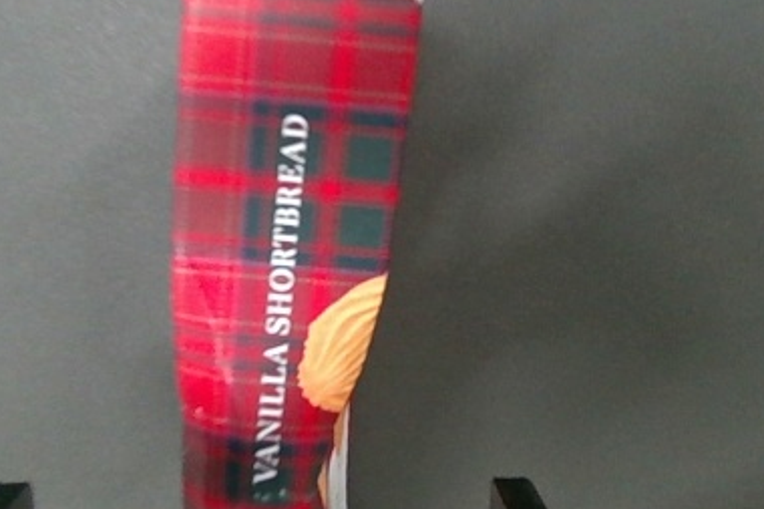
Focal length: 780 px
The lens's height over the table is 23 cm.
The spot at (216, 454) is 11 cm above the table.
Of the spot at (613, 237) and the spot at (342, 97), the spot at (342, 97) is higher.
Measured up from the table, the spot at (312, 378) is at 10 cm.
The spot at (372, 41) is 10 cm above the table.
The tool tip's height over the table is 9 cm.
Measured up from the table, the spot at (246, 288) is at 11 cm.
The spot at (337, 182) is 10 cm above the table.
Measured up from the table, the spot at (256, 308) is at 11 cm.
